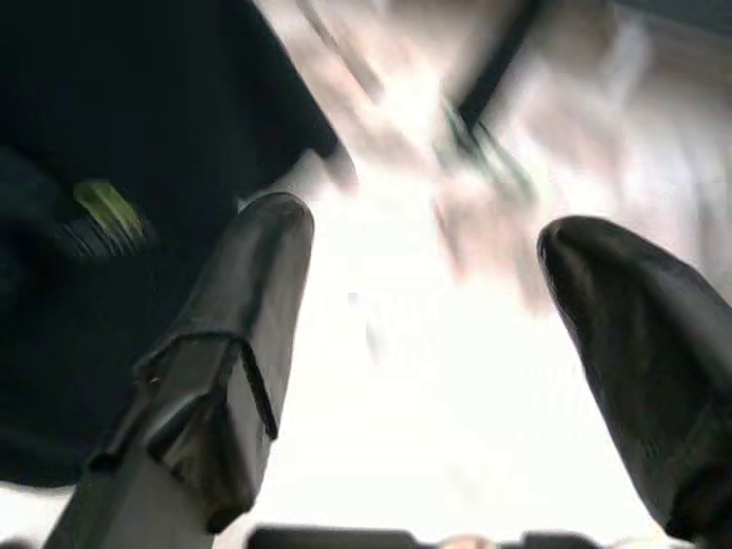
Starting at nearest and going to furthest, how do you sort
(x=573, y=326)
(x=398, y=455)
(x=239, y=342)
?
(x=239, y=342) < (x=573, y=326) < (x=398, y=455)

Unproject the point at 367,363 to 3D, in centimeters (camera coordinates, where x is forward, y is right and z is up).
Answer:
(82.1, 0.0, -16.5)

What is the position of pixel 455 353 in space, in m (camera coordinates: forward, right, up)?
(0.840, 0.159, -0.152)

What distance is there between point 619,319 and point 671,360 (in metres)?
0.01

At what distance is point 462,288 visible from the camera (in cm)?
91.1

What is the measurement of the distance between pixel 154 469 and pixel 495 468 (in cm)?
80.8

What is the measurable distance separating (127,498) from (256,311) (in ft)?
0.08

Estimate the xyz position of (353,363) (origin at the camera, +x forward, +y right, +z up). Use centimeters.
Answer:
(81.9, -2.5, -16.4)

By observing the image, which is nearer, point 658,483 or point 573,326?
point 658,483

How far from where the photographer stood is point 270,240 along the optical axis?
2.94 inches

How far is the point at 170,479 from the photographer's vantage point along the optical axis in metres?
0.06

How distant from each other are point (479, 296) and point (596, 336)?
847mm

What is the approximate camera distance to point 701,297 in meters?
0.07

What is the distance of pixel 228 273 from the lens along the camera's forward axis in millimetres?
66

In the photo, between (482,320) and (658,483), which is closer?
(658,483)

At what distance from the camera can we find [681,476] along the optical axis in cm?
6.2

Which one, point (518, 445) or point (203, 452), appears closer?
point (203, 452)

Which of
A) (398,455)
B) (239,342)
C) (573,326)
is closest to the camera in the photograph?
(239,342)

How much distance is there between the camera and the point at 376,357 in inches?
32.54

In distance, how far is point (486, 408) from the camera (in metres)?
0.80

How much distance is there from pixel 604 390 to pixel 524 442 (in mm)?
791

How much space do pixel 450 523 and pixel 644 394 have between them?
2.495 ft

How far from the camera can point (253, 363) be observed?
63 mm
